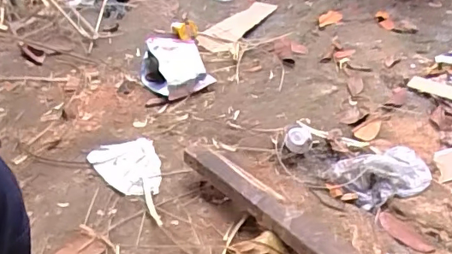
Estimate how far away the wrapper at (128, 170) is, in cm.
117.3
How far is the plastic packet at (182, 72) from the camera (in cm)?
150.9
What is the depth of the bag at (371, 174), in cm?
116.9
